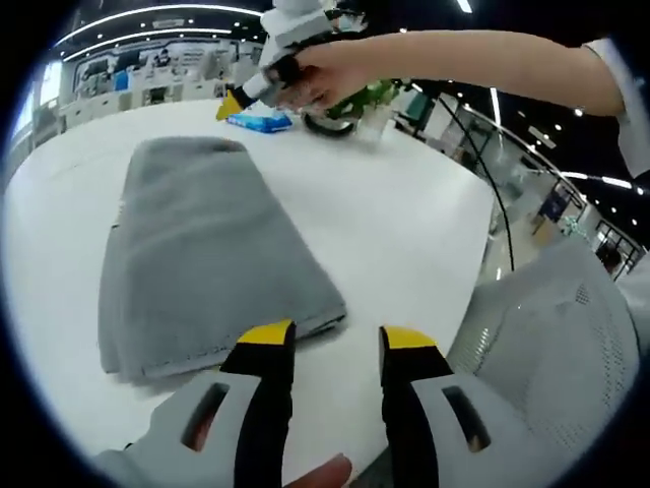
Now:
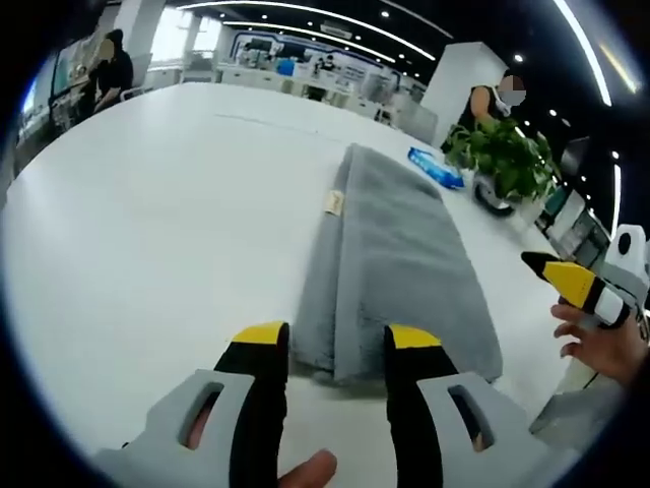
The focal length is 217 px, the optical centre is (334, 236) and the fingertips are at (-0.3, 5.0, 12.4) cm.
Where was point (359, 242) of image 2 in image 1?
[127, 242]
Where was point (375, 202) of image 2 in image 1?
[153, 194]
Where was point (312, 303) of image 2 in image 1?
[106, 316]
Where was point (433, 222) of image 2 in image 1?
[228, 177]
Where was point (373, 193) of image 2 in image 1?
[152, 185]
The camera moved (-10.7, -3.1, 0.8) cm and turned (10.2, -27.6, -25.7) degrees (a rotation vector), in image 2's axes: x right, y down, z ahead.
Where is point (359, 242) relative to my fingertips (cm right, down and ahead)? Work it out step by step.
In image 1: (127, 242)
Lens distortion: too large to triangulate
Depth ~ 17.8 cm
Right of the camera = (x - centre x) * depth / focal length = (359 - 334) * 17.8 / 217 = 2.1 cm
Down from the camera = (y - centre y) * depth / focal length = (242 - 236) * 17.8 / 217 = 0.5 cm
From the fingertips = (right, down, depth) - fingertips = (2.1, 0.5, 17.8) - (-0.3, 5.0, 12.4) = (2.4, -4.5, 5.4) cm
Between the fingers? no
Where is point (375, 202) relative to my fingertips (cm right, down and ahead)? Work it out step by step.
In image 1: (153, 194)
Lens distortion: too large to triangulate
Depth ~ 22.8 cm
Right of the camera = (x - centre x) * depth / focal length = (375 - 334) * 22.8 / 217 = 4.3 cm
Down from the camera = (y - centre y) * depth / focal length = (202 - 236) * 22.8 / 217 = -3.6 cm
From the fingertips = (right, down, depth) - fingertips = (4.3, -3.6, 22.8) - (-0.3, 5.0, 12.4) = (4.6, -8.6, 10.4) cm
Between the fingers? no
